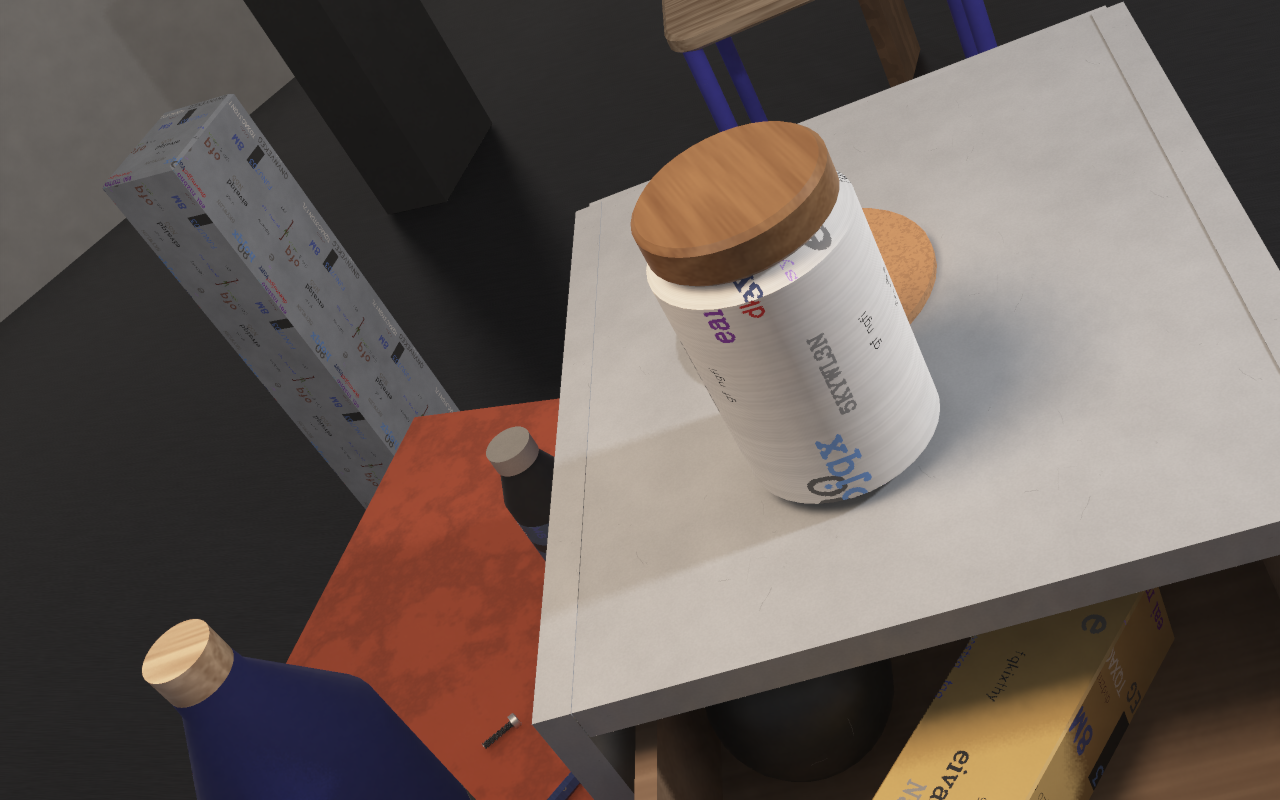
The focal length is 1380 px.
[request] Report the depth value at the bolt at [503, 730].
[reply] The depth is 855mm.
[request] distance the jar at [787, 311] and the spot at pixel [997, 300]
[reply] About 130mm, straight-line.
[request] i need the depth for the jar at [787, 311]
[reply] Close to 406mm.
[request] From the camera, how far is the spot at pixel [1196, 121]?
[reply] The camera is 2055mm from the spot at pixel [1196, 121].
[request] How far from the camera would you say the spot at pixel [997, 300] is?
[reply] It's 503mm away.
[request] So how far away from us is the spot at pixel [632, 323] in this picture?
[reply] I'd estimate 593mm.
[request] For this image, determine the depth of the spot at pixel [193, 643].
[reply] Its depth is about 529mm.
